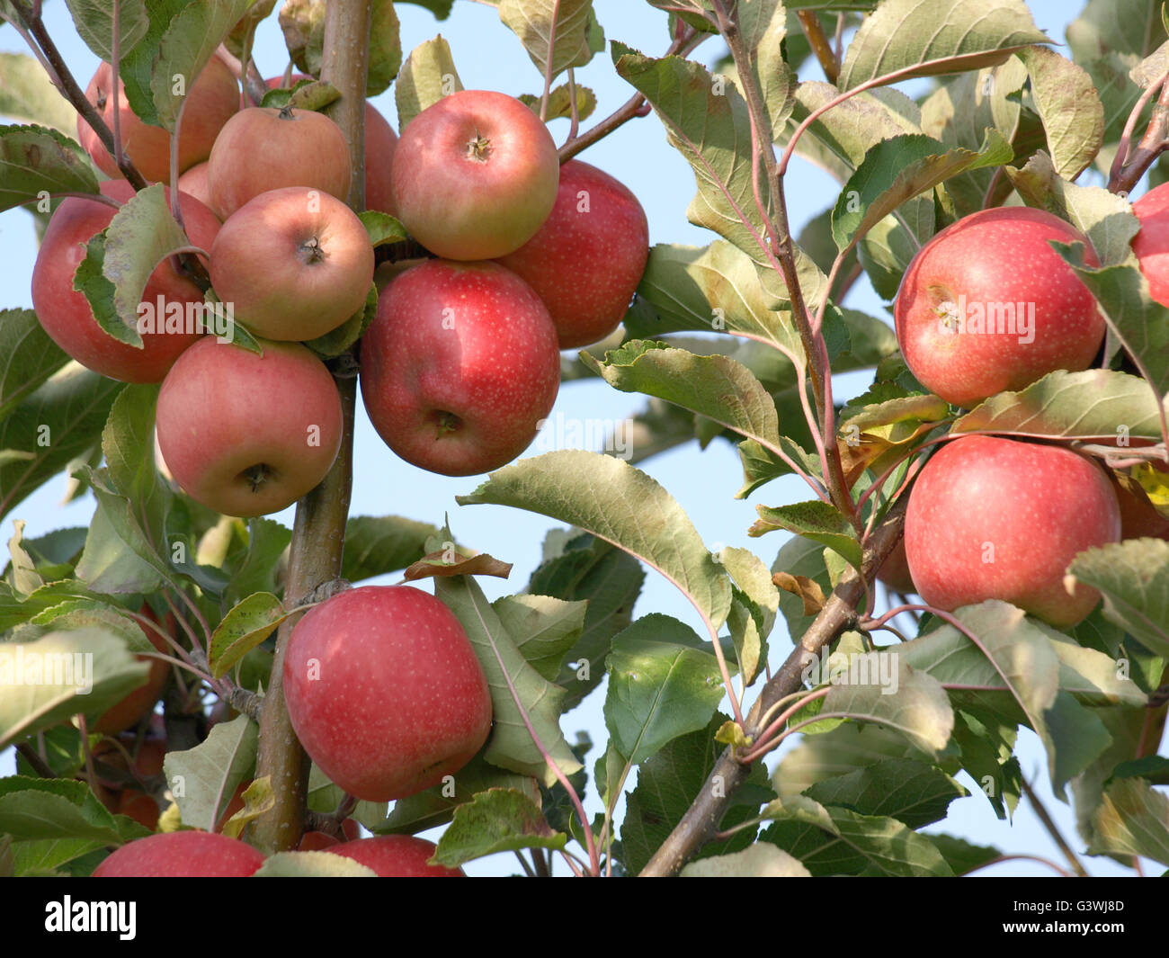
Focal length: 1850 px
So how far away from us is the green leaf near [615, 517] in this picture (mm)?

The green leaf near [615, 517] sits about 688 mm away.

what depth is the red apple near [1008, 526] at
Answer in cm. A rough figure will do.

It's 64 cm away.

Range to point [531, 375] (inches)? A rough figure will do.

I'd say 28 in.

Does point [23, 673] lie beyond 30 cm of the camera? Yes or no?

Yes.

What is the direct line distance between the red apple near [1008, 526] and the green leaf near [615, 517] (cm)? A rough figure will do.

My estimate is 14 cm.

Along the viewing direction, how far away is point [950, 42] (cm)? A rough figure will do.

Depth: 67 cm.

